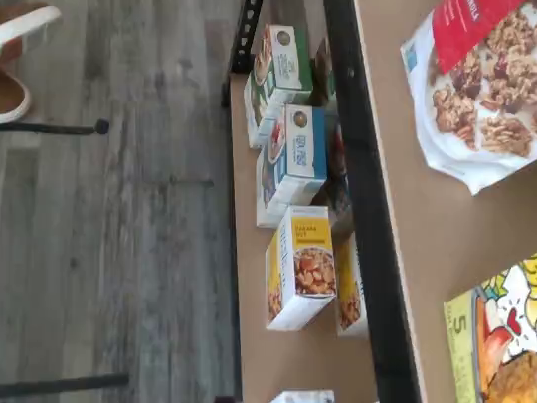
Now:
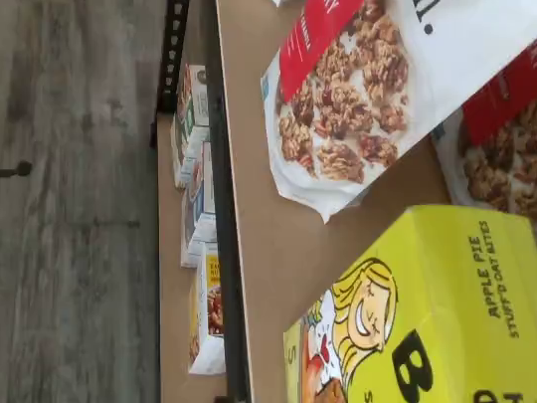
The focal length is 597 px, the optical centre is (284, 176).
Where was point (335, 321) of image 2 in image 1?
[530, 297]
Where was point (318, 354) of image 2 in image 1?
[504, 327]
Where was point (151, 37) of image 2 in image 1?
out of view
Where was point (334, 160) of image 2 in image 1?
[500, 134]
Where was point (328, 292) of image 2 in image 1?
[516, 267]
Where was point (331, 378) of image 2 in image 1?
[525, 350]
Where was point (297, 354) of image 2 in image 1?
[469, 325]
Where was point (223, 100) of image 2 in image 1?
[362, 68]
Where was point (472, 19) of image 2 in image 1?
out of view
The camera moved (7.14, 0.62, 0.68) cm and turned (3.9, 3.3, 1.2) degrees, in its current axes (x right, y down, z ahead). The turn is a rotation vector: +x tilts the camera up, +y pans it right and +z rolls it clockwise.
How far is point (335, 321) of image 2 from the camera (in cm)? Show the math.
Same point in image 1: (530, 297)
Lens distortion: small
With the camera's turn undone = (530, 297) rotated by (-3.9, -3.3, -1.2) degrees = (497, 332)
Disparity in x = 497 - 335 = 162 px
Pixels from centre = 497 - 284 = 213 px
Depth = (focal length * move right - pixels from centre * move ahead) / disparity = (597 * 7.14 - 213 * 0.68) / 162 = (4262.58 - 144.84) / 162 = 4117.74 / 162 = 25.4 cm
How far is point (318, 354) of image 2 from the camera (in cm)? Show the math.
Same point in image 1: (504, 327)
Lens distortion: small
With the camera's turn undone = (504, 327) rotated by (-3.9, -3.3, -1.2) degrees = (473, 363)
Disparity in x = 473 - 318 = 155 px
Pixels from centre = 473 - 284 = 189 px
Depth = (focal length * move right - pixels from centre * move ahead) / disparity = (597 * 7.14 - 189 * 0.68) / 155 = (4262.58 - 128.52) / 155 = 4134.06 / 155 = 26.7 cm
